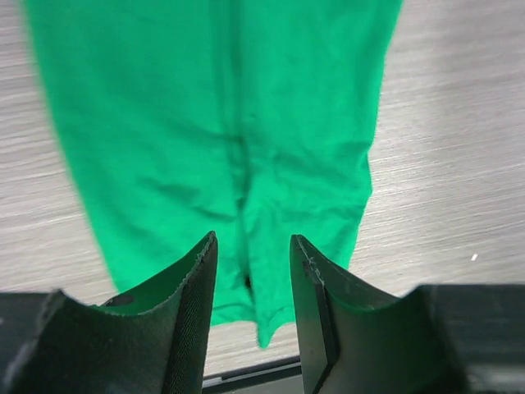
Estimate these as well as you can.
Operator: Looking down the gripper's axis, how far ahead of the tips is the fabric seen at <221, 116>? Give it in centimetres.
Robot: about 10.4cm
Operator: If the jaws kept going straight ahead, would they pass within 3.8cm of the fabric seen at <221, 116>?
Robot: yes
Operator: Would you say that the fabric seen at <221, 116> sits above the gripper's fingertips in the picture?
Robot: yes
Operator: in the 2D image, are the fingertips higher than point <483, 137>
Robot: no
